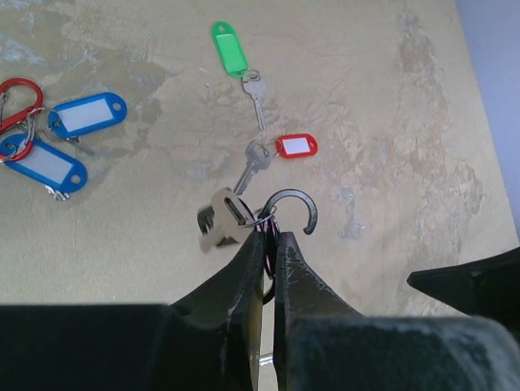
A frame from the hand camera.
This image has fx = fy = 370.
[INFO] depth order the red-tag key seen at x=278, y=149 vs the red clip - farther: the red-tag key
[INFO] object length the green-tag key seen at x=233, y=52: 5.0 cm
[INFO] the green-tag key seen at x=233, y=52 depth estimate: 31.3 cm
